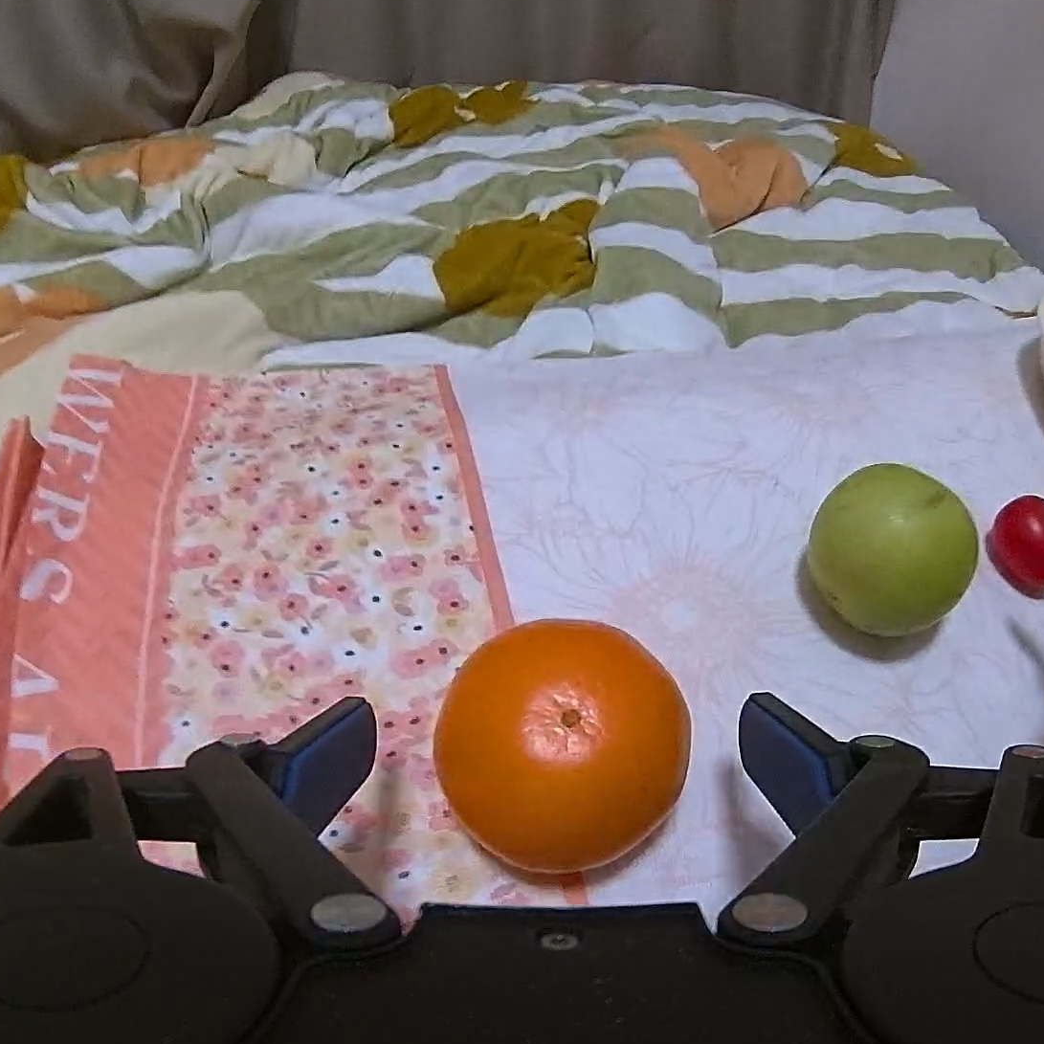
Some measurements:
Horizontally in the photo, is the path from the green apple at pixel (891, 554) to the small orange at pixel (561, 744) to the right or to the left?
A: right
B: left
B
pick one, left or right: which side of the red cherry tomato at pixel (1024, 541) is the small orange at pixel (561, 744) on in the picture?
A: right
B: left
B
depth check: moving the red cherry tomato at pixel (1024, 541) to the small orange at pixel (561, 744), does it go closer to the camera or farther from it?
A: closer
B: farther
A
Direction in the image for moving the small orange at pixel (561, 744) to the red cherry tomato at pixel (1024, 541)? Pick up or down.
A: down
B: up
B
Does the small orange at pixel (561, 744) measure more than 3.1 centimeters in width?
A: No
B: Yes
B
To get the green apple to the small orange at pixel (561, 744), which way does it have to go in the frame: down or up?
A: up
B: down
B
